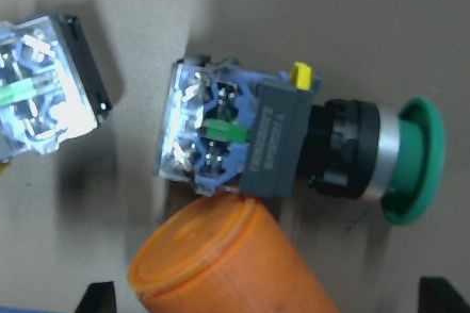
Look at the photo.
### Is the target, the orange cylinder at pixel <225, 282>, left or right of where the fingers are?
left

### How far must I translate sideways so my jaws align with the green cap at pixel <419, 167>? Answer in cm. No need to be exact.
right by 4 centimeters

